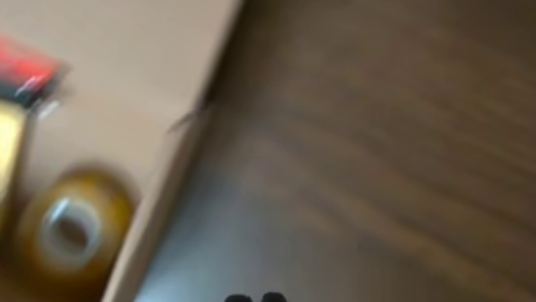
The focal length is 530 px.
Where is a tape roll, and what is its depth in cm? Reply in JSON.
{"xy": [76, 219], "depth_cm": 29.0}
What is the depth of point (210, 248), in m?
0.306
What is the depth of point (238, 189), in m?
0.300
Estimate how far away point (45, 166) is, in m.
0.299
